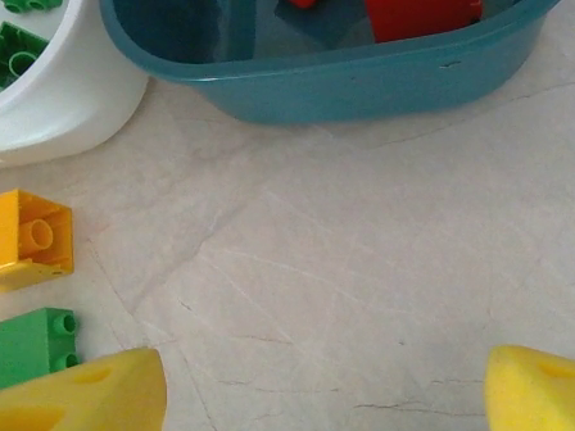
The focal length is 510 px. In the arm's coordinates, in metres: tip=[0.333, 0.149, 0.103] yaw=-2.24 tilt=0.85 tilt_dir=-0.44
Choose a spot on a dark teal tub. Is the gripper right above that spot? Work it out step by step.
Dark teal tub: pixel (185, 8)
Where the gripper would land: (388, 373)
Error right in the picture ≈ -0.075 m
Error up in the picture ≈ 0.150 m
Picture right, in the arm's axes = (cos(yaw), sin(yaw)) = (cos(-2.24), sin(-2.24)) = (-0.620, -0.784)
Picture up, in the arm's axes = (-sin(yaw), cos(yaw)) = (0.784, -0.620)
Move = error right · picture right + error up · picture up = -0.075 · (-0.620, -0.784) + 0.150 · (0.784, -0.620) = (0.164, -0.034) m
New position = tip + move = (0.333, 0.149) + (0.164, -0.034) = (0.497, 0.115) m
Length of the move = √(0.164² + (-0.034)²) = 0.167 m
Lined up (within 0.02 m)? 0.167 ≥ 0.02, so no
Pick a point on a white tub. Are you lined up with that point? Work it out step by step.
White tub: pixel (82, 89)
Where the gripper would land: (388, 373)
Error right in the picture ≈ -0.107 m
Error up in the picture ≈ 0.106 m
Picture right, in the arm's axes = (cos(yaw), sin(yaw)) = (cos(-2.24), sin(-2.24)) = (-0.620, -0.784)
Picture up, in the arm's axes = (-sin(yaw), cos(yaw)) = (0.784, -0.620)
Move = error right · picture right + error up · picture up = -0.107 · (-0.620, -0.784) + 0.106 · (0.784, -0.620) = (0.149, 0.018) m
New position = tip + move = (0.333, 0.149) + (0.149, 0.018) = (0.482, 0.167) m
Length of the move = √(0.149² + 0.018²) = 0.150 m
Lined up (within 0.02 m)? 0.150 ≥ 0.02, so no
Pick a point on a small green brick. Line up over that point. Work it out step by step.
Small green brick: pixel (31, 345)
Where the gripper would land: (388, 373)
Error right in the picture ≈ -0.140 m
Error up in the picture ≈ 0.012 m
Picture right, in the arm's axes = (cos(yaw), sin(yaw)) = (cos(-2.24), sin(-2.24)) = (-0.620, -0.784)
Picture up, in the arm's axes = (-sin(yaw), cos(yaw)) = (0.784, -0.620)
Move = error right · picture right + error up · picture up = -0.140 · (-0.620, -0.784) + 0.012 · (0.784, -0.620) = (0.096, 0.102) m
New position = tip + move = (0.333, 0.149) + (0.096, 0.102) = (0.429, 0.251) m
Length of the move = √(0.096² + 0.102²) = 0.140 m
Lined up already (within 0.02 m)? 0.140 ≥ 0.02, so no
